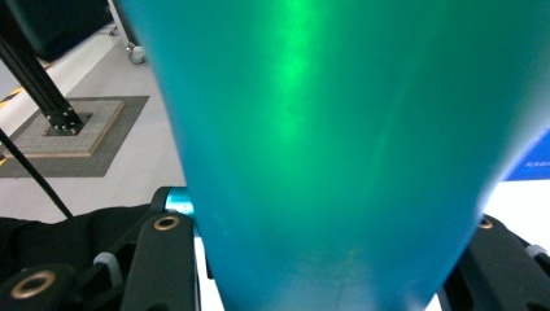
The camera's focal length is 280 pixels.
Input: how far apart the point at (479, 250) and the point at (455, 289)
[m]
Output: 0.011 m
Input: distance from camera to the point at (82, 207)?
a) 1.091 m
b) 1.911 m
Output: a) 1.091 m
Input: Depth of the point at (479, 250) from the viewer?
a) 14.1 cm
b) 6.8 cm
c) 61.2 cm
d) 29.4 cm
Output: b) 6.8 cm
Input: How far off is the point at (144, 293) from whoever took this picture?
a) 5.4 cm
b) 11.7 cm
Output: a) 5.4 cm
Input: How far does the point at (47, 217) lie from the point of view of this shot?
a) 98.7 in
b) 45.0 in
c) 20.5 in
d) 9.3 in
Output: b) 45.0 in
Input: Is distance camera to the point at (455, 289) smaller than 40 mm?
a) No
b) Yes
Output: a) No
